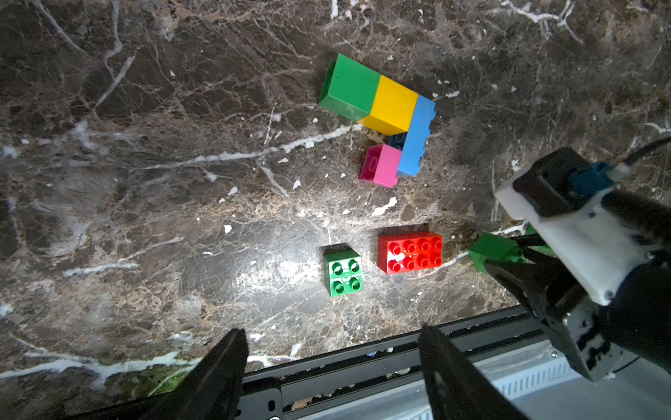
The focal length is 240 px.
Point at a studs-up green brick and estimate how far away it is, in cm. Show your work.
Pixel: (341, 263)
Edge pixels: (325, 274), (361, 271)
Apparent span = √((361 − 325)² + (274 − 271)²) = 36 px
True span ≈ 3.4 cm
Depth = focal length × true span / apparent span = 240 × 3.4 / 36 = 22.7 cm
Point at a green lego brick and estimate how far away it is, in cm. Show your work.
Pixel: (350, 83)
Edge pixels: (325, 78), (374, 98)
Apparent span = √((374 − 325)² + (98 − 78)²) = 53 px
True span ≈ 4.2 cm
Depth = focal length × true span / apparent span = 240 × 4.2 / 53 = 19.0 cm
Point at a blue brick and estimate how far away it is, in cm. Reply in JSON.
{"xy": [425, 108], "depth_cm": 20.7}
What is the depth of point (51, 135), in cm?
16.5
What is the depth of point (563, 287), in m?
0.160
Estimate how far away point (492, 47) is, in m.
0.258
